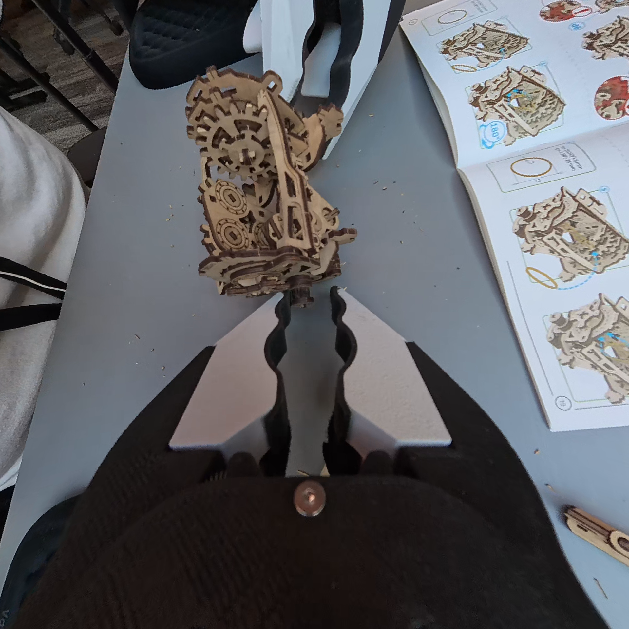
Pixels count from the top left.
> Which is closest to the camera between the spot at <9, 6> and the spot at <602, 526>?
spot at <602, 526>
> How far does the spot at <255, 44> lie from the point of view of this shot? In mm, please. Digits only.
151
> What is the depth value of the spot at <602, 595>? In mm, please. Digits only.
104
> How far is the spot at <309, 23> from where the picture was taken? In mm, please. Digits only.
128
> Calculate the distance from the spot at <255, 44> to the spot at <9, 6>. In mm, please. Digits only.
3774
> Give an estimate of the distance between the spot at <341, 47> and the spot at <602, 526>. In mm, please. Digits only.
262
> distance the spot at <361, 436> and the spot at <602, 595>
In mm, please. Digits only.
132
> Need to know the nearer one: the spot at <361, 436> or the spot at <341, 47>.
spot at <361, 436>
